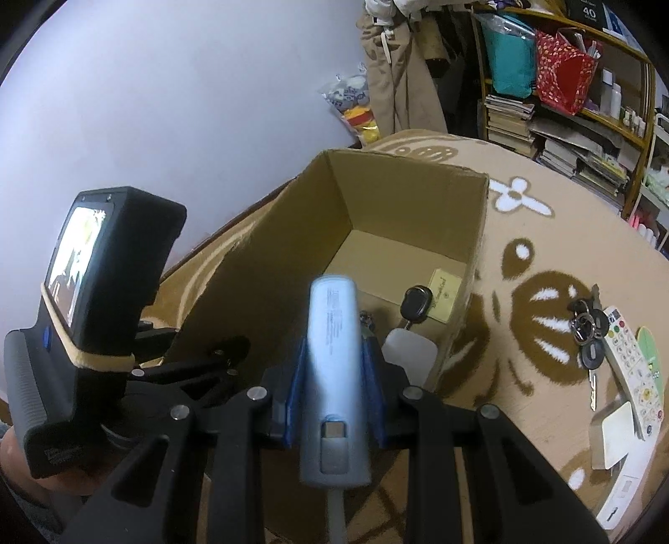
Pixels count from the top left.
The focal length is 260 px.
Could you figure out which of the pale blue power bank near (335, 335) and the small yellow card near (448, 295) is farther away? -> The small yellow card
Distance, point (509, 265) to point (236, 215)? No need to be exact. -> Approximately 1170 millimetres
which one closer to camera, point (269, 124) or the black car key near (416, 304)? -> The black car key near (416, 304)
